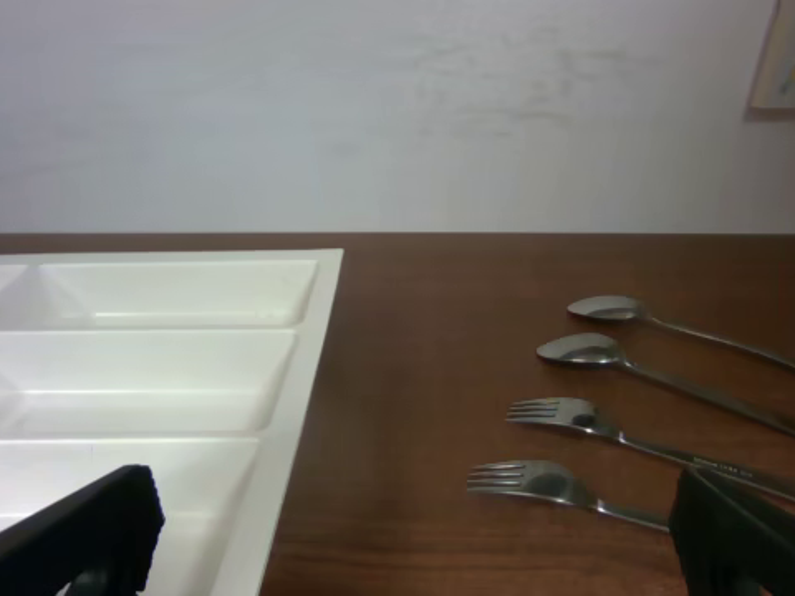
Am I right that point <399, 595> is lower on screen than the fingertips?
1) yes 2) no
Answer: 1
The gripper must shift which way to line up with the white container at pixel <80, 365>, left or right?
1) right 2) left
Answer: 2
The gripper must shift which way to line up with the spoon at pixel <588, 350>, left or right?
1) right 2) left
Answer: 1
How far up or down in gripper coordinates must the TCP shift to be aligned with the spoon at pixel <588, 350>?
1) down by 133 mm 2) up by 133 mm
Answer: 1
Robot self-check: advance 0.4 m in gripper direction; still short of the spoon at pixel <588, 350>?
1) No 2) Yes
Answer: 1
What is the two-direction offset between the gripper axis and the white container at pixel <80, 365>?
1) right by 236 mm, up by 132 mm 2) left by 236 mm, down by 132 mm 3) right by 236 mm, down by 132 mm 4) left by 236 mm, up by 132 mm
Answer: 2
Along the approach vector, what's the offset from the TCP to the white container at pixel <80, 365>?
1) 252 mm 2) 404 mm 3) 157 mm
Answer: 1
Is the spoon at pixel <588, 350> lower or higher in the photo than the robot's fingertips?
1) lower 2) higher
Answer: 2
